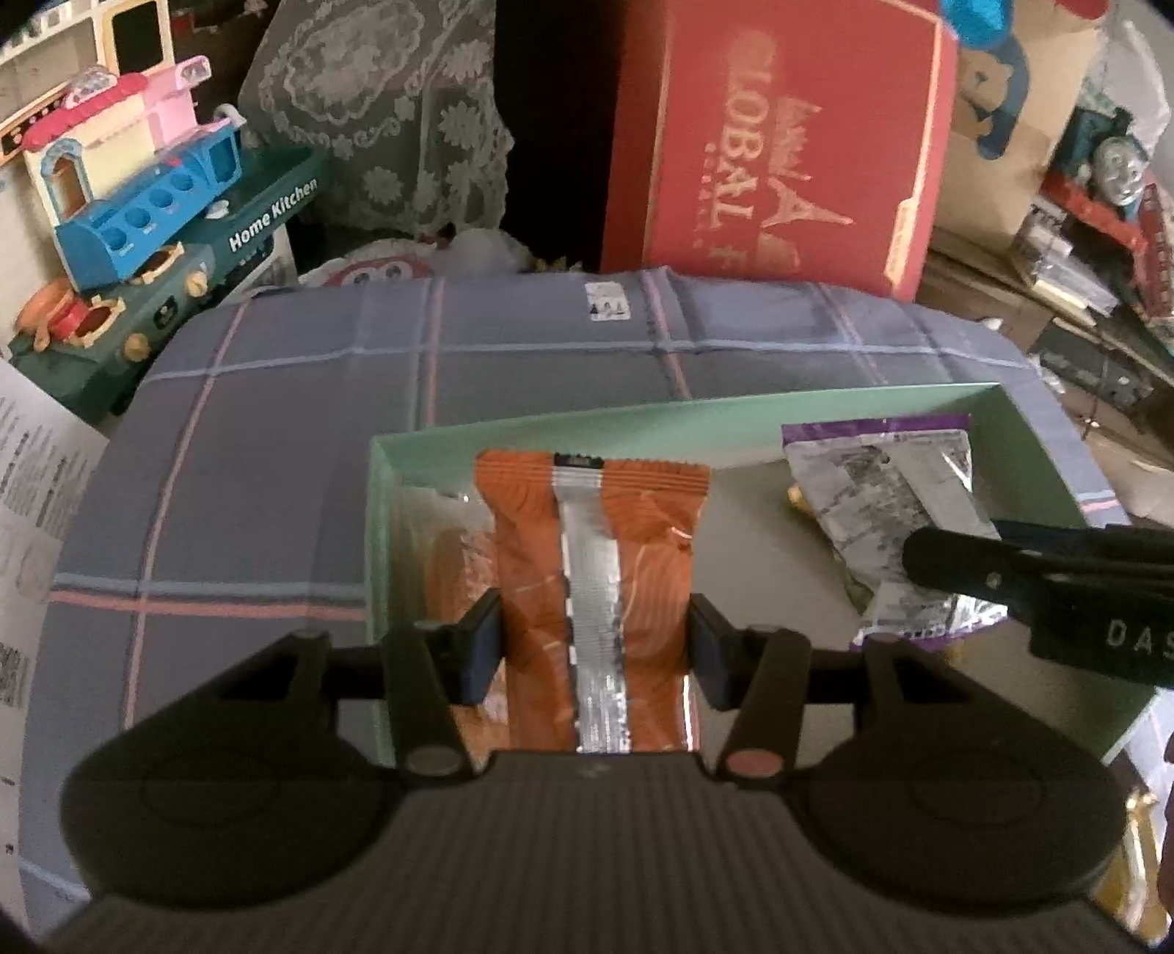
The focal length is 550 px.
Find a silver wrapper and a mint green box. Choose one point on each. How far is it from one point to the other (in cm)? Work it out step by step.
Silver wrapper: at (588, 544), depth ~ 14.1 cm
Mint green box: at (719, 435), depth ~ 26.2 cm
Difference in the image plane ~ 7.3 cm
Depth difference = 26.2 - 14.1 = 12.1 cm
Distance = sqrt(difference in the image plane**2 + depth difference**2) = sqrt(7.3**2 + 12.1**2) = 14.1 cm
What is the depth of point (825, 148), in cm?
41.6
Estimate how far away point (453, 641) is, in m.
0.104
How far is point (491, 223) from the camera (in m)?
0.750
